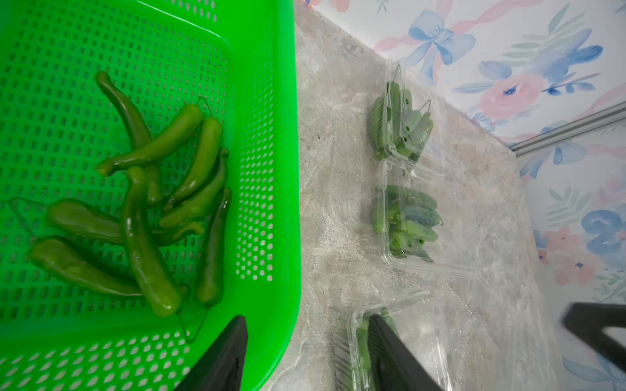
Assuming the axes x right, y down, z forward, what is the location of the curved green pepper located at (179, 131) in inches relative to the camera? (-4.5, -2.2, 7.6)
